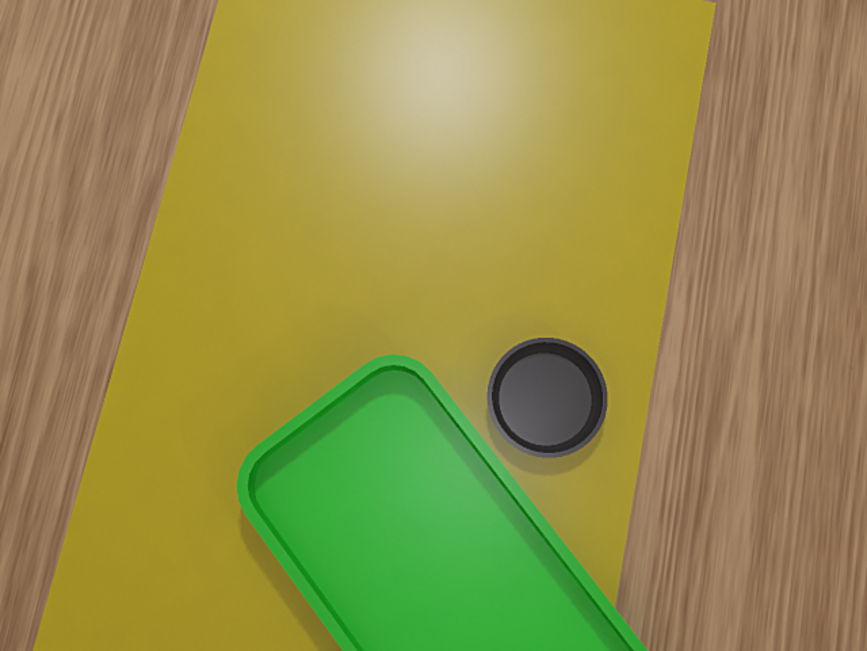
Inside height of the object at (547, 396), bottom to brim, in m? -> 0.012m
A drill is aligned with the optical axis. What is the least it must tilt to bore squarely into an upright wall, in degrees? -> 79 degrees
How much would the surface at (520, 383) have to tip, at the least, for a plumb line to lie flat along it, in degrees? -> 90 degrees
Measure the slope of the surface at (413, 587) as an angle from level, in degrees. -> 0 degrees
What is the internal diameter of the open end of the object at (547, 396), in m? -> 0.075m
